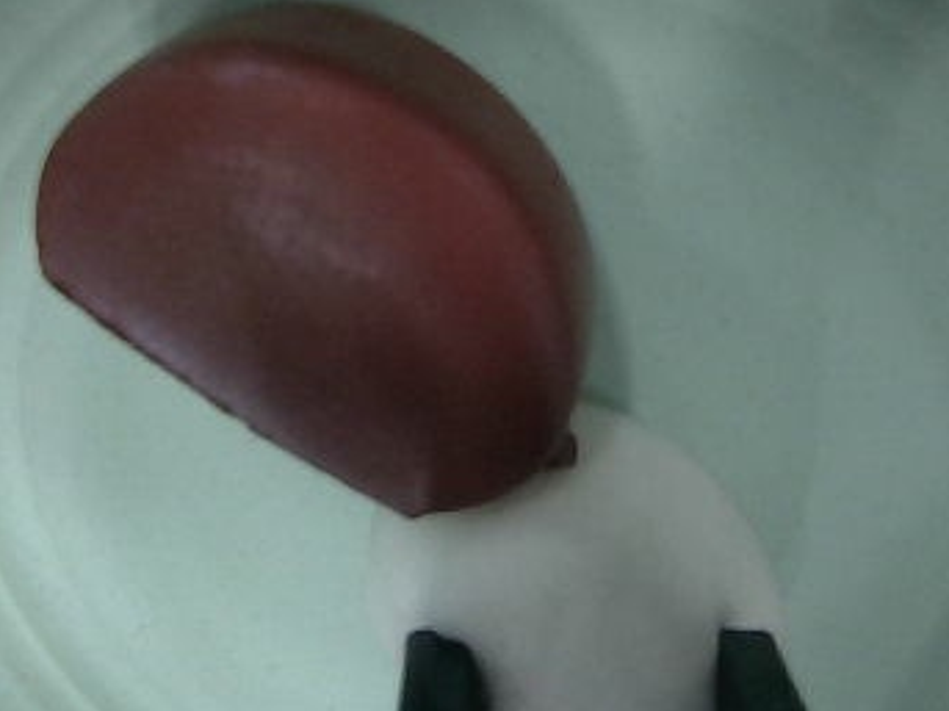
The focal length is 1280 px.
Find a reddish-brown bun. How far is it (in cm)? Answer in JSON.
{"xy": [330, 283], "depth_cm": 12.9}
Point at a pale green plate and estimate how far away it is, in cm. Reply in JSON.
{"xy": [928, 139], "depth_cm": 15.1}
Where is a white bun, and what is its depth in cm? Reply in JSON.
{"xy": [593, 612], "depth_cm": 15.1}
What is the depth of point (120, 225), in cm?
13.0
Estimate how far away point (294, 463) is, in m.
0.18
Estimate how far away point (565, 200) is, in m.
0.14
